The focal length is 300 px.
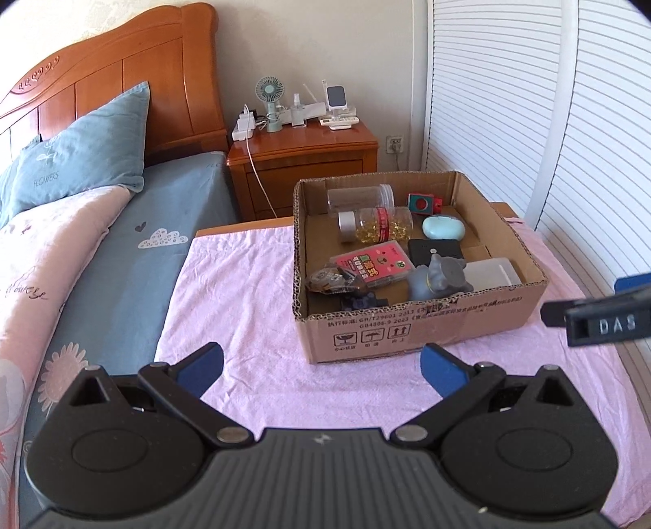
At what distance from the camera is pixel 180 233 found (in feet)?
2.089

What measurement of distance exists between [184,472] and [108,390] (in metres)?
0.042

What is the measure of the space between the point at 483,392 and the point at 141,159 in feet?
3.487

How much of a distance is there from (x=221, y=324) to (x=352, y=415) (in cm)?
18.2

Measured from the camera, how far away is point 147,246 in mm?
608

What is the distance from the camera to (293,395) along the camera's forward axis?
267 millimetres

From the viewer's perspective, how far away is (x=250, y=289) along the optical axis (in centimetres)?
37.4

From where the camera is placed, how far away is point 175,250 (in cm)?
59.4

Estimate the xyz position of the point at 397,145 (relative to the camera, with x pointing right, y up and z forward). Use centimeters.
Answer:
(35.4, 59.7, 129.5)

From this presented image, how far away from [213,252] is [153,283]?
19.4cm

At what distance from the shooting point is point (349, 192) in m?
0.402

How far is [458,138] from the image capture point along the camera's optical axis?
958 millimetres

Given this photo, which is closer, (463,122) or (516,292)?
(516,292)

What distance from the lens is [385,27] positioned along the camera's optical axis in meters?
0.908

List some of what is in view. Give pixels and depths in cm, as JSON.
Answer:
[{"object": "wooden nightstand", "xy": [305, 162], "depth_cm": 90.2}, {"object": "pill bottle", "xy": [374, 224], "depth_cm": 36.4}, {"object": "pink card box", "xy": [374, 262], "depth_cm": 34.6}, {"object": "mint case", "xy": [442, 228], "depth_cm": 37.7}, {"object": "grey figurine", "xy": [440, 278], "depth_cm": 25.1}, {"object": "cardboard box", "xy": [419, 329], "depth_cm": 26.2}]

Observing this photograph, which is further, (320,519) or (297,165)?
(297,165)

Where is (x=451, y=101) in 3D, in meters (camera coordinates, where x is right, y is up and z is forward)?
(0.487, 0.648, 0.929)

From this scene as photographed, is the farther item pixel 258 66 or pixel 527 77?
pixel 258 66
